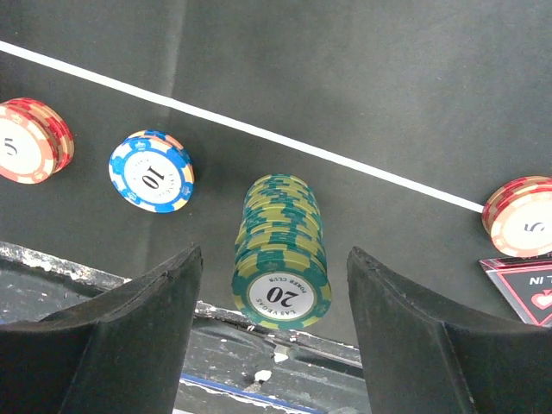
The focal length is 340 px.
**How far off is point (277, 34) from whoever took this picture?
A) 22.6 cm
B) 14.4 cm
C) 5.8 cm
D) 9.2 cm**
B

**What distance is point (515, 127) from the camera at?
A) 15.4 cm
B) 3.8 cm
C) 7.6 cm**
A

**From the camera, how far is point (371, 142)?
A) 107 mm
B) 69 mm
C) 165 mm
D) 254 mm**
C

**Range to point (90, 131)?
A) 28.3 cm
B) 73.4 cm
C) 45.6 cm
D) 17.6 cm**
D

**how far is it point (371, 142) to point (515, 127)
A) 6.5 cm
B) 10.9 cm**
A

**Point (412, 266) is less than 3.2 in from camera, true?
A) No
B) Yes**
A

